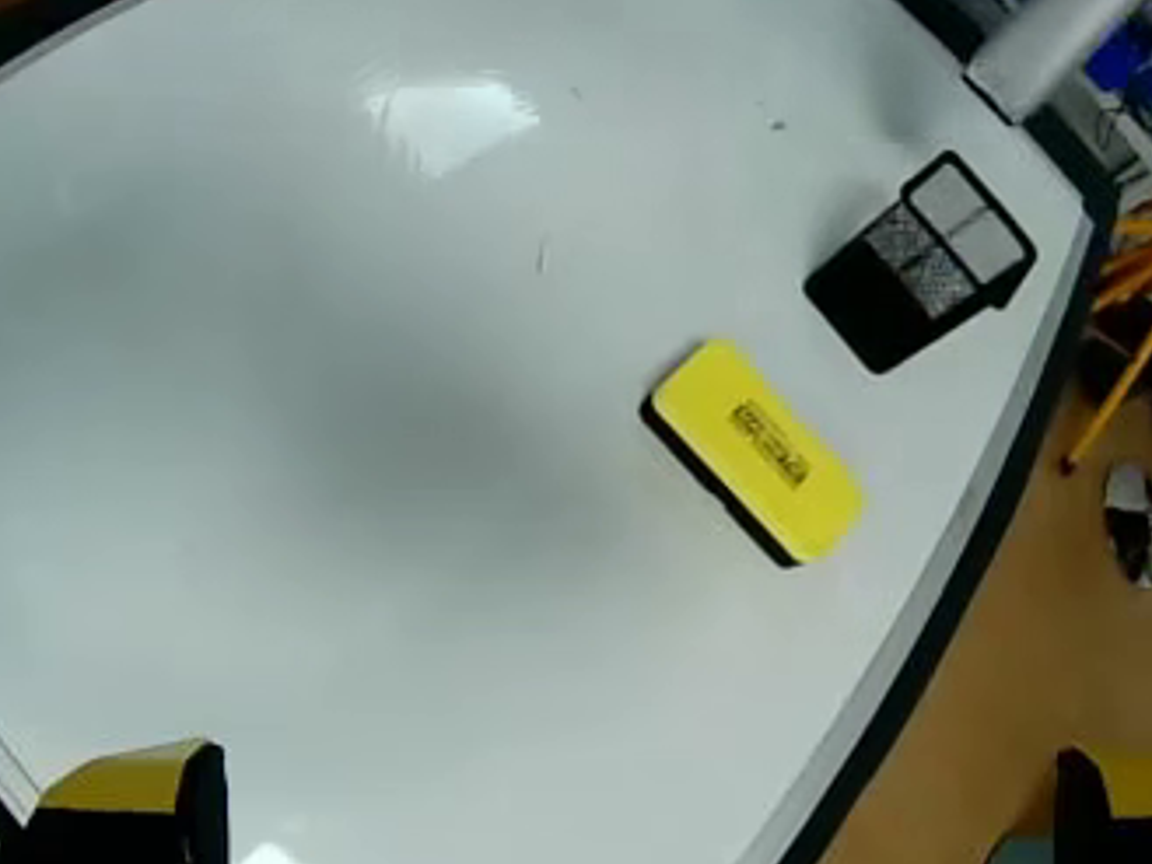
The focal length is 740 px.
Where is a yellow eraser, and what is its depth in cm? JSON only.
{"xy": [712, 407], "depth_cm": 33.0}
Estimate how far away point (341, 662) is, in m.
0.257
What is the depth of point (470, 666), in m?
0.276
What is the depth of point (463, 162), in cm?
35.6
